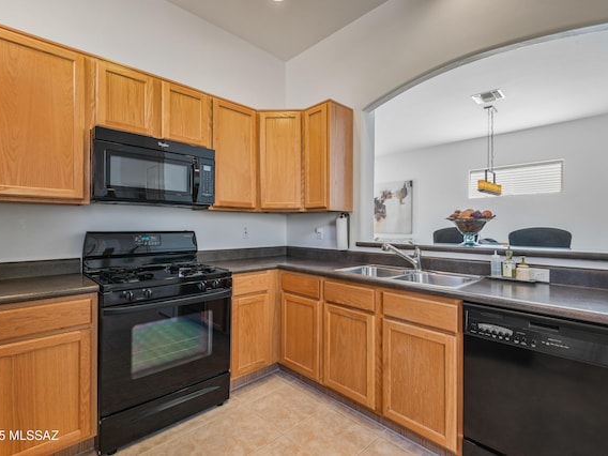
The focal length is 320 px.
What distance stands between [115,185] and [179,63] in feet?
4.43

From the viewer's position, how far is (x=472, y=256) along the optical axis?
2175 millimetres

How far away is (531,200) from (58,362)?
612 cm

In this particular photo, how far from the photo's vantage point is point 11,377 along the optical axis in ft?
4.99

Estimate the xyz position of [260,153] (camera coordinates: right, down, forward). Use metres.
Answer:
(-0.40, -0.69, 2.93)

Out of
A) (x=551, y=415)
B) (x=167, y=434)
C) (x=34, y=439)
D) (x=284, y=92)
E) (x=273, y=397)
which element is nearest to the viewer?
(x=551, y=415)

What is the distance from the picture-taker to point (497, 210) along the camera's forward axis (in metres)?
5.41

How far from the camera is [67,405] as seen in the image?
1.67m

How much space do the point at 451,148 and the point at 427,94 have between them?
103 inches

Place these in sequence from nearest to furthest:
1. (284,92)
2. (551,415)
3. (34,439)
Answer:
(551,415)
(34,439)
(284,92)

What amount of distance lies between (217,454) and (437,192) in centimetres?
575

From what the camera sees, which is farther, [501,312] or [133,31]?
[133,31]

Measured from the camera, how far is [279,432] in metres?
1.96

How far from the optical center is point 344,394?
2182 mm

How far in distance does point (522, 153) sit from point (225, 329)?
17.9 feet

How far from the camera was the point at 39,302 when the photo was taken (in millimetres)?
1586

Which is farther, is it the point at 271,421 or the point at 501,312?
the point at 271,421

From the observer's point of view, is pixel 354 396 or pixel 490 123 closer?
pixel 354 396

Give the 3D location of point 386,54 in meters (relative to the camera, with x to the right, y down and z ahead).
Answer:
(0.71, -1.48, 2.67)

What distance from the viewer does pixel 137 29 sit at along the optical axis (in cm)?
249

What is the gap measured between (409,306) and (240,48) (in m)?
2.90

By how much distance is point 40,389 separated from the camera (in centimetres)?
159

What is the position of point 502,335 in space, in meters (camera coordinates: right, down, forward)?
(0.93, 0.51, 1.47)
